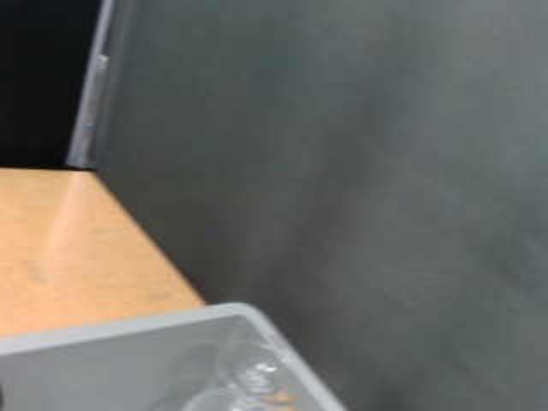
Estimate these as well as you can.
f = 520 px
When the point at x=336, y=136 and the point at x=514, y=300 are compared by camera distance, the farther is the point at x=336, y=136.
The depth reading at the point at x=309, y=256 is 62.9 centimeters.
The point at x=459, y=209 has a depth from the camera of 49.7 centimeters.
